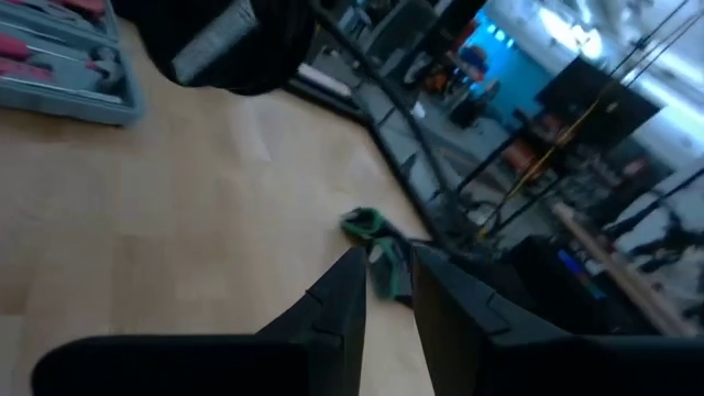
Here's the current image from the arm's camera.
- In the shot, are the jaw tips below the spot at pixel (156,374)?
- No.
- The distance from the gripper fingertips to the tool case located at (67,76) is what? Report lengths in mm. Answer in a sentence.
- Measured at the fingertips, my distance to the tool case located at (67,76) is 385 mm.
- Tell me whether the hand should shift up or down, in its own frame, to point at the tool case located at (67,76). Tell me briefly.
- Move up.
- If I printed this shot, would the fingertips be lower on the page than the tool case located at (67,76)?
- Yes.
